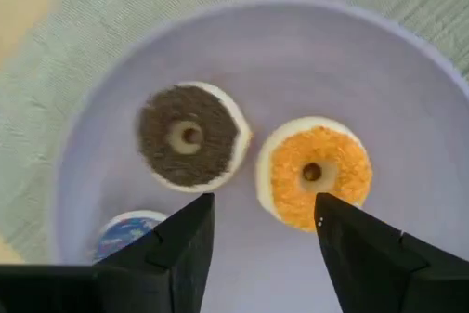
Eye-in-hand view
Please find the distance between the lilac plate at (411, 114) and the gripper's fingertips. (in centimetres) ~7.9 cm
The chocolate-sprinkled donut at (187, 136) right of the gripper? No
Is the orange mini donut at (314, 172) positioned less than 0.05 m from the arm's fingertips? Yes
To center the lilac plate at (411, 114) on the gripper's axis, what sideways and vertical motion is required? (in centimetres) 6.8 cm right, 2.8 cm up
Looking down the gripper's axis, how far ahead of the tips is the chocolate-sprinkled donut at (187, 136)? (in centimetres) ~2.6 cm
